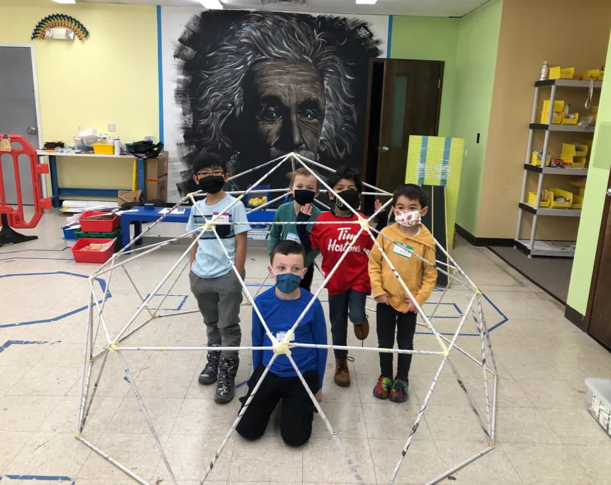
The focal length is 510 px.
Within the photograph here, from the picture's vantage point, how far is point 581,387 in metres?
2.90

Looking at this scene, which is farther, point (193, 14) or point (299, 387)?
point (193, 14)

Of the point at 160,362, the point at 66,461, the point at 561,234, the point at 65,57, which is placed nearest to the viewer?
the point at 66,461

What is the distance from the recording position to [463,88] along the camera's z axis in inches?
263

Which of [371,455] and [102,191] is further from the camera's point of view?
[102,191]

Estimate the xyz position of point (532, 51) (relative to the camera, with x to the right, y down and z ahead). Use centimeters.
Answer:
(247, -207, 554)

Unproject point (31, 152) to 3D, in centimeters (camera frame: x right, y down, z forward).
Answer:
(-293, -96, 547)

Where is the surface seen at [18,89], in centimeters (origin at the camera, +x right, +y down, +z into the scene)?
(-403, -214, 717)

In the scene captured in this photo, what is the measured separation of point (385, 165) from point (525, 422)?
15.2 feet

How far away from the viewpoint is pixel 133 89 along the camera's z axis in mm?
7160

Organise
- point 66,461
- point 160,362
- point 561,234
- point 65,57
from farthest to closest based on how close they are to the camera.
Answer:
point 65,57 → point 561,234 → point 160,362 → point 66,461

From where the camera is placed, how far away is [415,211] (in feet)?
8.32

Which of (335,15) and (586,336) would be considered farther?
(335,15)

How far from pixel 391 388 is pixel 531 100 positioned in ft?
14.0

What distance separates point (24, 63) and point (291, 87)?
12.2ft

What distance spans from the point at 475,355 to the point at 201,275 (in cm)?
183

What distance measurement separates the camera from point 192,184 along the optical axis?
744 centimetres

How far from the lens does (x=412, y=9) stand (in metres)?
6.55

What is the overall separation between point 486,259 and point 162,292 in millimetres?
3356

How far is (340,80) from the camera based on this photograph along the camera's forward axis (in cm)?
709

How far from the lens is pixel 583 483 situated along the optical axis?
6.98 ft

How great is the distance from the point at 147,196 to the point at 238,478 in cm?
537

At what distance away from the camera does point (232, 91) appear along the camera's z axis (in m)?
7.08
